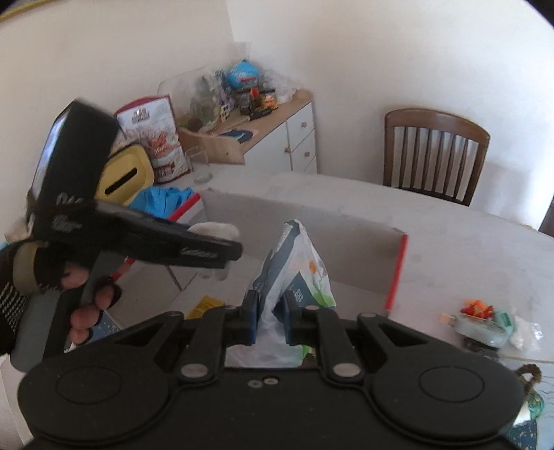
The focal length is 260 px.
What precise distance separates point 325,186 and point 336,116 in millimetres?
706

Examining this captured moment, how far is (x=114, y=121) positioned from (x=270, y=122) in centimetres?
77.7

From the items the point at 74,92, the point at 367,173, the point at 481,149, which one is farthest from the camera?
the point at 367,173

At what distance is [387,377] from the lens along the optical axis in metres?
0.051

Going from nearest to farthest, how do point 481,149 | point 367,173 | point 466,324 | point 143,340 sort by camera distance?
point 143,340 < point 466,324 < point 481,149 < point 367,173

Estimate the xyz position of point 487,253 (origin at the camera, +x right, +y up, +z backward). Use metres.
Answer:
(0.359, -0.028, -0.317)

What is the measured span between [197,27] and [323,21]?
1.665 feet

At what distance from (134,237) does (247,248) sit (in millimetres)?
259

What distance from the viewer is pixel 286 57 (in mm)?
937

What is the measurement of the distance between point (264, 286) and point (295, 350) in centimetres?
3.8

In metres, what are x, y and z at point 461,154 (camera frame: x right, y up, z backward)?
(0.779, 0.336, -0.809)

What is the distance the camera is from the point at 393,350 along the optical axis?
61 millimetres

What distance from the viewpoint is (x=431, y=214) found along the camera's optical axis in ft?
1.331

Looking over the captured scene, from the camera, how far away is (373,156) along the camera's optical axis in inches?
42.67

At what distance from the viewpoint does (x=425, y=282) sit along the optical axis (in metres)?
0.310

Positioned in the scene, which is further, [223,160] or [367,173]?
[367,173]

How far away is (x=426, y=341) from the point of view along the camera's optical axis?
0.064 m

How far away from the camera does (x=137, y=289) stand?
0.287 meters

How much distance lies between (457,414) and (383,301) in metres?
0.288

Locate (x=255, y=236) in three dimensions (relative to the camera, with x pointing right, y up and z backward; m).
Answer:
(-0.023, 0.001, -0.360)

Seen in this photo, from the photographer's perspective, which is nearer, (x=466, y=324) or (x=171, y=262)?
(x=171, y=262)

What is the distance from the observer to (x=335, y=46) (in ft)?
2.688

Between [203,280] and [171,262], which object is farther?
[203,280]
